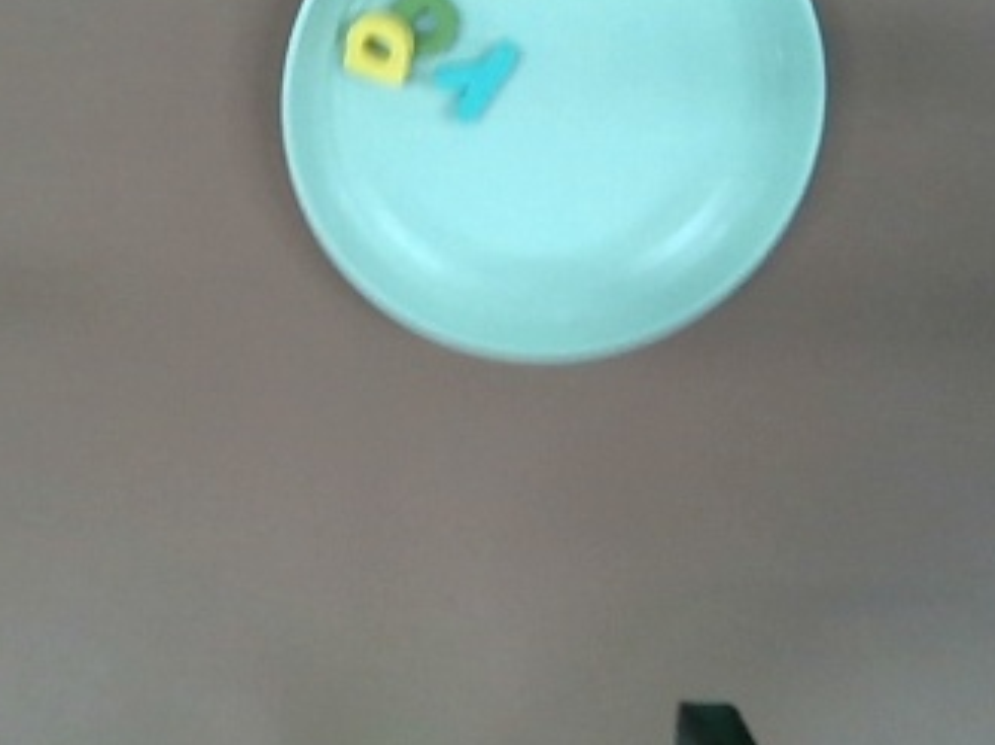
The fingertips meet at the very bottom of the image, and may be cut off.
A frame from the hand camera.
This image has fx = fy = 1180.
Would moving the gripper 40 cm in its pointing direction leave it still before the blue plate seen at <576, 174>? no
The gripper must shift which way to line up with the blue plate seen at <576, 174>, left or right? Right, that's it.
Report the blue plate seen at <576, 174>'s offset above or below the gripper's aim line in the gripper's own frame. Go 7.3 cm up.
